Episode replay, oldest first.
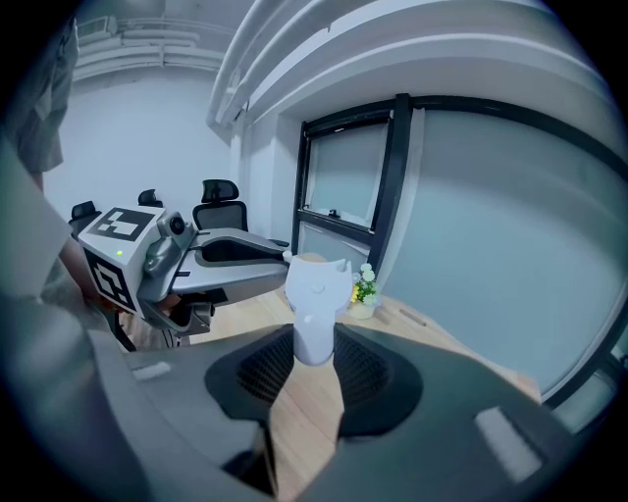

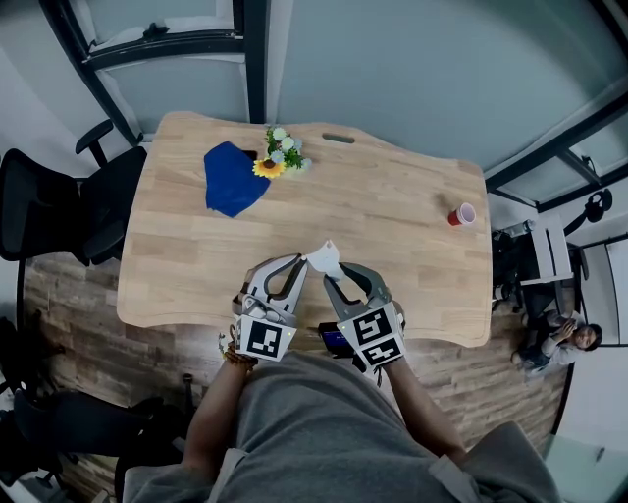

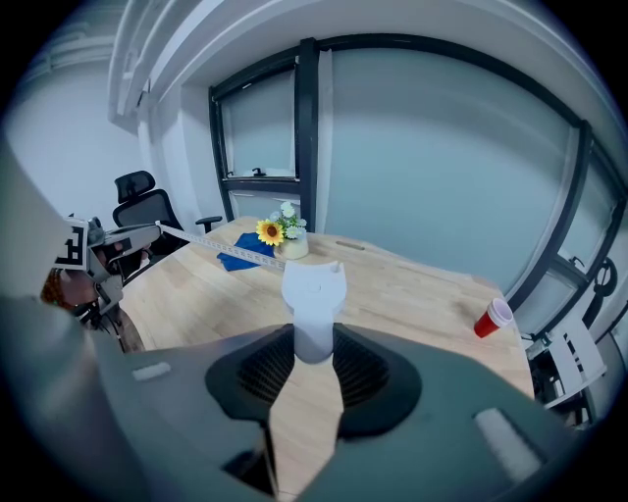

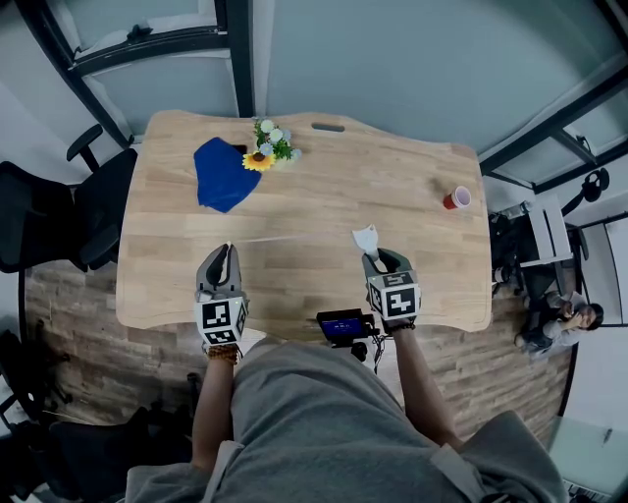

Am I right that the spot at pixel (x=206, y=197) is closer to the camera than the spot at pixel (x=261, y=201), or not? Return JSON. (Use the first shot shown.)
{"result": true}
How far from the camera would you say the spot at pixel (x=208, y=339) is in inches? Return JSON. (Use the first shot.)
{"result_in": 12.8}
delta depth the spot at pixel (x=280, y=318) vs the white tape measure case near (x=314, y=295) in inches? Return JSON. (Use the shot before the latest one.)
{"result_in": 8.3}
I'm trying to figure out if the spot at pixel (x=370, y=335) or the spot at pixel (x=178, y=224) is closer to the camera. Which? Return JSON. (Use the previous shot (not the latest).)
{"result": "spot at pixel (x=370, y=335)"}
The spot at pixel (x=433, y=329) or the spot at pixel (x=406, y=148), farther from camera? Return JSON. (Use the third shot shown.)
{"result": "spot at pixel (x=406, y=148)"}
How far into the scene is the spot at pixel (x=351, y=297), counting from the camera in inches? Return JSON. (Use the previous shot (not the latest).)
{"result_in": 14.8}
